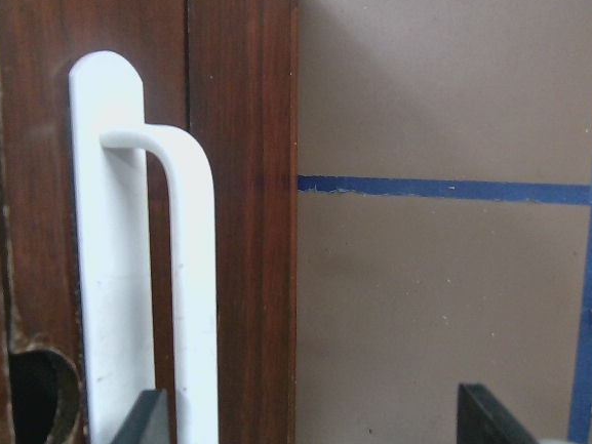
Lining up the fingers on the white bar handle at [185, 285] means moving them 0.037 m left and 0.043 m up.
